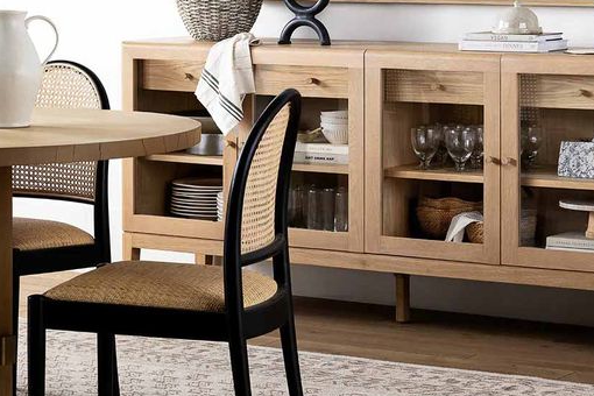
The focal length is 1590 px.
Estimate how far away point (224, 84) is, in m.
4.47
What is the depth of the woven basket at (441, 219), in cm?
432.0
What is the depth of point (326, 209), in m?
4.45
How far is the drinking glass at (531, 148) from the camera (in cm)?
416.4
